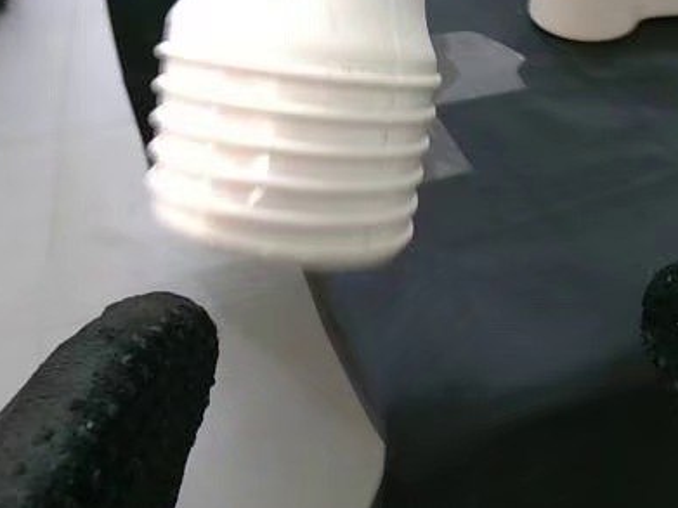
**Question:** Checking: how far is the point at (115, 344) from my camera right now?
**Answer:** 81 mm

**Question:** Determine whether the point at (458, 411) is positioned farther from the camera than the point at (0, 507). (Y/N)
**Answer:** Y

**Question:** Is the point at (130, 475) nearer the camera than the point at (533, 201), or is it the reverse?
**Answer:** the point at (130, 475)

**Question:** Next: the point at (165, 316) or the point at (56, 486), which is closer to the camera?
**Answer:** the point at (56, 486)

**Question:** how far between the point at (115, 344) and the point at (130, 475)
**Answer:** 15 mm

